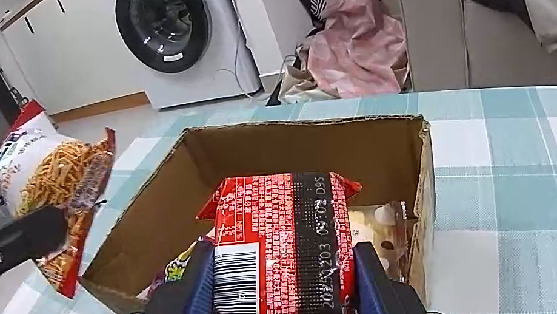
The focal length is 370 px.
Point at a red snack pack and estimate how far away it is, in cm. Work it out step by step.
Position in the image: (284, 254)
Edge pixels: (215, 253), (352, 255)
Apparent size = sqrt((352 - 215)^2 + (255 - 253)^2) = 137 px
Real size: about 4.3 cm
Distance from the camera = focal length * real size / apparent size = 370 * 4.3 / 137 = 11.6 cm
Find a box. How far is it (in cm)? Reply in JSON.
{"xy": [385, 153], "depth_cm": 22.2}
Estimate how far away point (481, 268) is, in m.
0.214
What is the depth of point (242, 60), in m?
1.458
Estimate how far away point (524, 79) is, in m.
0.914
